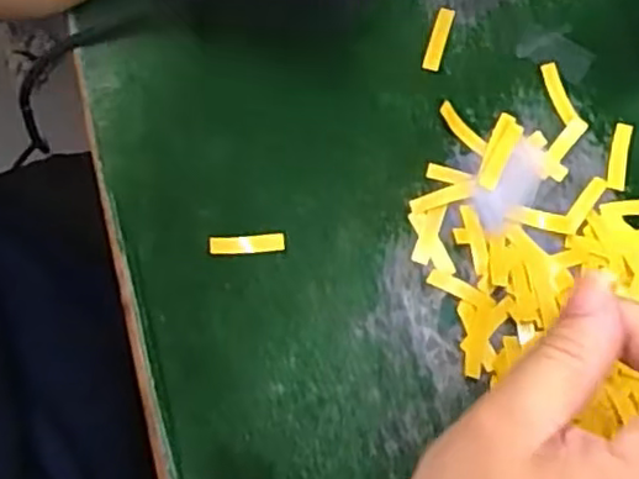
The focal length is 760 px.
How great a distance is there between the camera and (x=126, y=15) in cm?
33.1

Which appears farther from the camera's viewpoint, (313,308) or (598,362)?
(313,308)

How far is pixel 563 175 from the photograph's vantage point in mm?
318

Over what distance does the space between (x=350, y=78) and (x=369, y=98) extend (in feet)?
0.04

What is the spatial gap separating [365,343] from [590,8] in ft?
0.60

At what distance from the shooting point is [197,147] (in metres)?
0.32

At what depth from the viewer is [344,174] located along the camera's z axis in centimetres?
31.6

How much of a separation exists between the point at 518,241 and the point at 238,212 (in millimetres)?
114

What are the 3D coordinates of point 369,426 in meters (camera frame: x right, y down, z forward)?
(0.019, 0.072, 0.292)

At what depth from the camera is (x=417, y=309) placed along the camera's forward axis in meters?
0.30

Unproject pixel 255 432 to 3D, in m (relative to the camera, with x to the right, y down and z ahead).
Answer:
(-0.024, 0.074, 0.290)

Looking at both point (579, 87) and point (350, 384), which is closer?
point (350, 384)

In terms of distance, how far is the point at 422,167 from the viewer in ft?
1.04

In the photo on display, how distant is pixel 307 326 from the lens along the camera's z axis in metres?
0.30

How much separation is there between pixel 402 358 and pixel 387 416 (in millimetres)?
23

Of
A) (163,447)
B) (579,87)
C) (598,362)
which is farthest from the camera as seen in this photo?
(579,87)

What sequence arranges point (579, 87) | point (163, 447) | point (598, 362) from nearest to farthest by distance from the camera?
point (598, 362), point (163, 447), point (579, 87)

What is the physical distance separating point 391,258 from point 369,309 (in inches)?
0.89

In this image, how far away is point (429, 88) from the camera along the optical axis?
327 mm

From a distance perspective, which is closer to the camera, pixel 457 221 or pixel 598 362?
pixel 598 362

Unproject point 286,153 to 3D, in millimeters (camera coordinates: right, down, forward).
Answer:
(-14, -36, 317)

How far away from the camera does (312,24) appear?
1.103ft

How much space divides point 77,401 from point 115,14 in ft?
0.59
